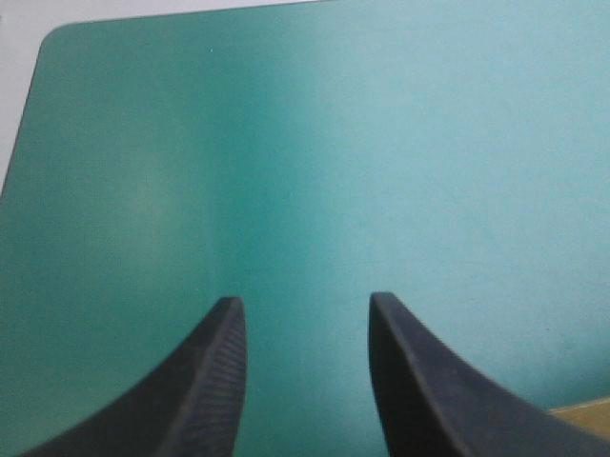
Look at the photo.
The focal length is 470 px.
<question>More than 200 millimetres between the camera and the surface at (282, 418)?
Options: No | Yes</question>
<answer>Yes</answer>
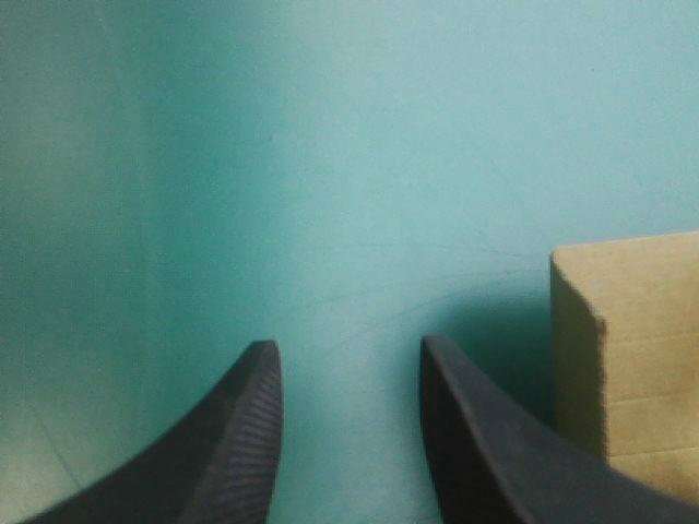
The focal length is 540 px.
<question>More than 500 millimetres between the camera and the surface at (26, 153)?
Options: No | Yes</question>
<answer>No</answer>
